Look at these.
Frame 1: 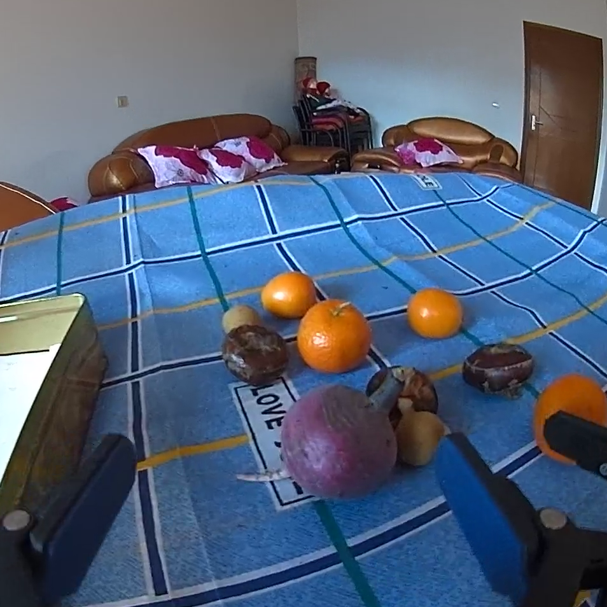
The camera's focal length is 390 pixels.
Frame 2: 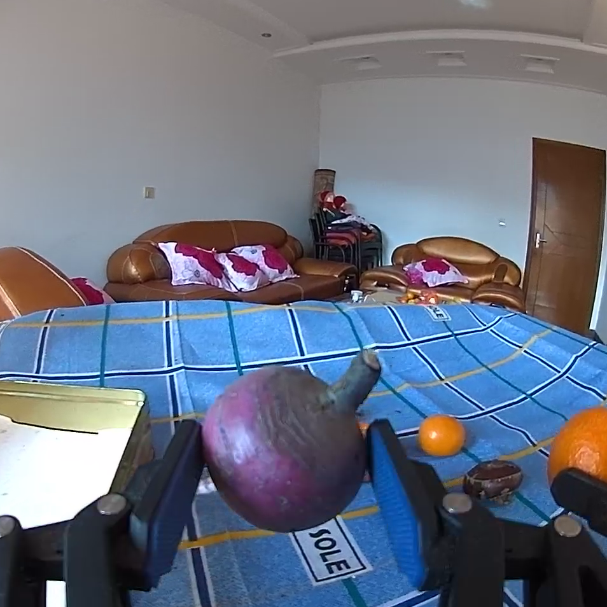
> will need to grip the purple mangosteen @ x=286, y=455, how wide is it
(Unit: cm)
4.5
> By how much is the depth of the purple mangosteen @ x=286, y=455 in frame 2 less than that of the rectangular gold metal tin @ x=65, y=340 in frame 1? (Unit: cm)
10.0
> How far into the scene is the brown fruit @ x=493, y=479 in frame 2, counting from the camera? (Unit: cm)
23.1
